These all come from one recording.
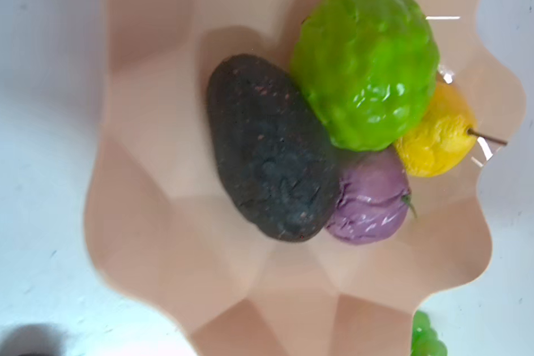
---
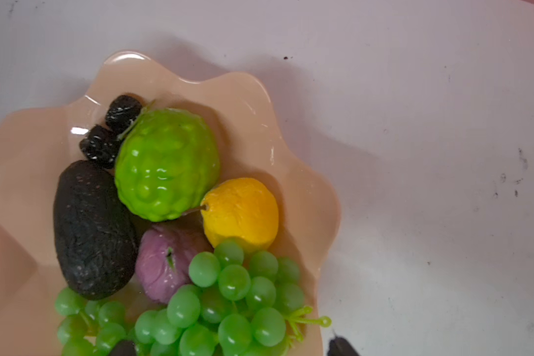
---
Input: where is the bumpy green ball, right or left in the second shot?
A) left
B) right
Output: A) left
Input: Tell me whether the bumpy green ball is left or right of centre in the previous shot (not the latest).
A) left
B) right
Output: B) right
